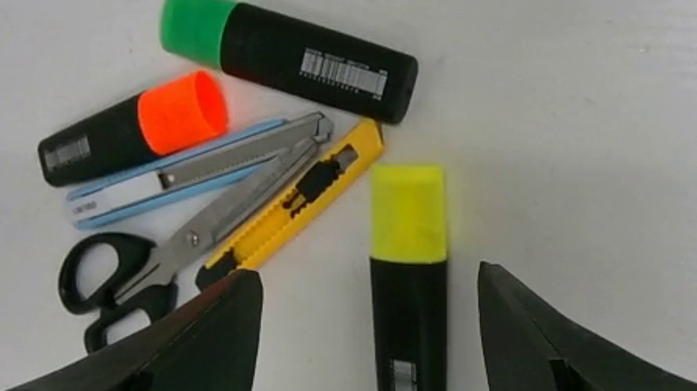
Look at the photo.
Teleop check — nudging the hand 2.1 in forward, would it still be short of the yellow cutter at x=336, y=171? Answer yes or no.
Yes
Is the robot's tool lined up with the yellow cutter, allowing 0.91 in of error? Answer yes or no.
No
Follow the gripper's pointing line: does it get within 0.52 in of the yellow cap? Answer yes or no.
No
Depth estimate for the scissors, please. I need it in inches.
Somewhere near 10.7 in.
Follow the gripper's pointing line: does it get within 2 in of the scissors? Answer yes or no.
No
Along the line the hand is pointing, how far ahead of the fingertips does the yellow cap lie in inches?
2.0 in or so.
